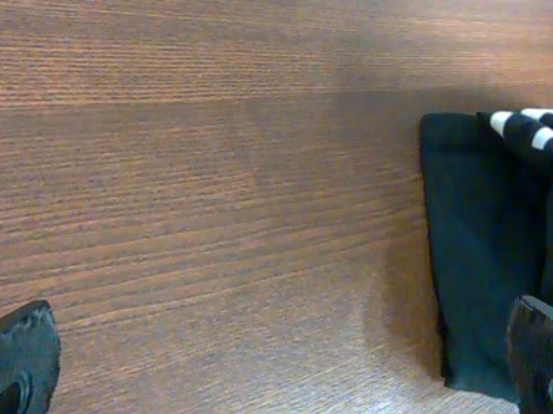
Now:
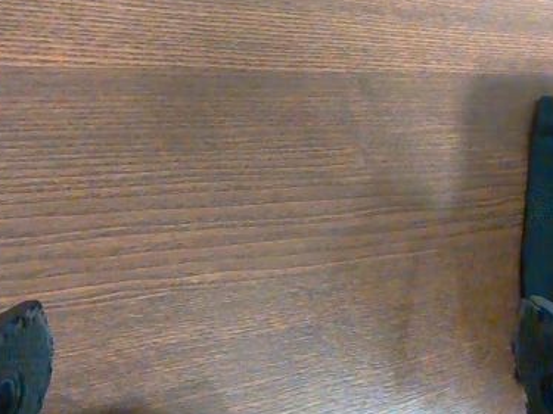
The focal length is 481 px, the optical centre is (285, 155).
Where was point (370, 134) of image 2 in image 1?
[261, 158]
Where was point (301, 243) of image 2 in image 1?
[198, 272]
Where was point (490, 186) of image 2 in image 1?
[380, 197]
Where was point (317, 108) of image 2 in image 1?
[206, 136]
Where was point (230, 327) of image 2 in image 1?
[128, 367]
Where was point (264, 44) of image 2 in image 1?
[148, 77]
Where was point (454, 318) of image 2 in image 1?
[355, 327]
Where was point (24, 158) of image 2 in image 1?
out of view
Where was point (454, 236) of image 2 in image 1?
[350, 248]
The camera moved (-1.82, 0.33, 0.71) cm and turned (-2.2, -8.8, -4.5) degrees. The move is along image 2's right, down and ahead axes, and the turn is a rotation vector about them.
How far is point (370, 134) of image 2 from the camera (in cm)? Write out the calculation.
In image 1: (261, 158)
Lens distortion: small
With the camera's turn undone = (261, 158) rotated by (2.2, 8.8, 4.5) degrees = (336, 140)
Shift in x = 336 − 370 = -34 px
Pixels from centre = 336 − 285 = 51 px
Depth = (focal length × move right − pixels from centre × move ahead) / shift = (481 × (-1.82) − 51 × 0.71) / (-34) = (-875.42 − 36.21) / (-34) = -911.63 / (-34) = 26.8 cm
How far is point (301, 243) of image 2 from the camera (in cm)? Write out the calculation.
In image 1: (198, 272)
Lens distortion: small
With the camera's turn undone = (198, 272) rotated by (2.2, 8.8, 4.5) degrees = (265, 247)
Shift in x = 265 − 301 = -36 px
Pixels from centre = 265 − 285 = -20 px
Depth = (focal length × move right − pixels from centre × move ahead) / shift = (481 × (-1.82) − (-20) × 0.71) / (-36) = (-875.42 − (-14.2)) / (-36) = -861.22 / (-36) = 23.9 cm
